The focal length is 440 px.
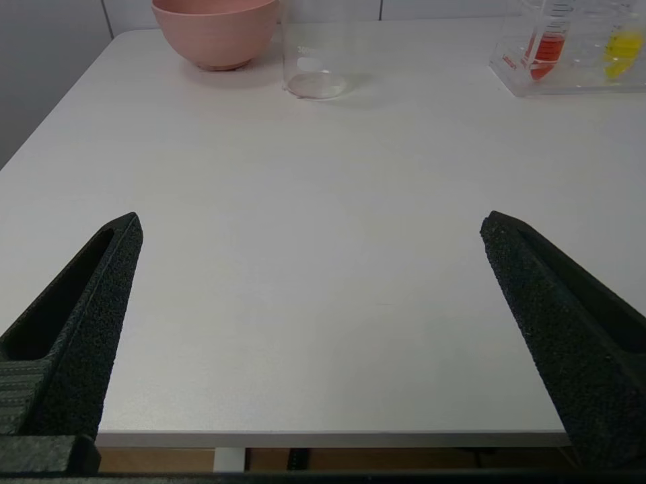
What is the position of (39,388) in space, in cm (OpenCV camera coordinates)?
(-4.5, 2.3, 6.4)

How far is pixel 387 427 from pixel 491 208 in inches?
7.58

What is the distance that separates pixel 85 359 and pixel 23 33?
2.495 feet

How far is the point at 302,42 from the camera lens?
0.472m

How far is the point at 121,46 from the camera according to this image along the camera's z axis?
0.568m

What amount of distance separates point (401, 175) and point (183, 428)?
0.253 metres

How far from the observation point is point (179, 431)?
0.212m

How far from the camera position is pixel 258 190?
0.350m

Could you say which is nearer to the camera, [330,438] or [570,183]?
[330,438]

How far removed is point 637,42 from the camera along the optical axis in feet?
1.449

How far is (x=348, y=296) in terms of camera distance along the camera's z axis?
27.5cm

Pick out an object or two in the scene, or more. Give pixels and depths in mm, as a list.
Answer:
- container (317,56): 474 mm

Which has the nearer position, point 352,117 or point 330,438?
point 330,438

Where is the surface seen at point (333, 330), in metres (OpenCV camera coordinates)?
(0.005, 0.052, 0.257)

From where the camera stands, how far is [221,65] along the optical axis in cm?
49.8

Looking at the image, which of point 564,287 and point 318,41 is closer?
point 564,287

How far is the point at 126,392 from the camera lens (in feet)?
0.736

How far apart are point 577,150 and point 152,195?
0.362m
